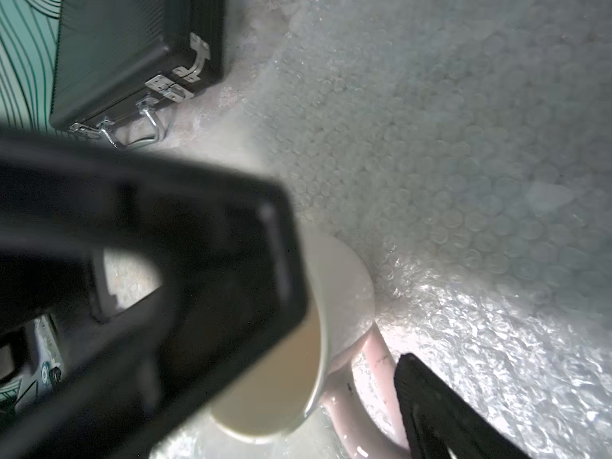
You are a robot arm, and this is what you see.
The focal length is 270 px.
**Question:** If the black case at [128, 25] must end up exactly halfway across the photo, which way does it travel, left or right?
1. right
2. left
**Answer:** 1

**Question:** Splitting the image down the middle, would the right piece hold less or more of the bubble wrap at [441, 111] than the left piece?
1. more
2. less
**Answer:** 1

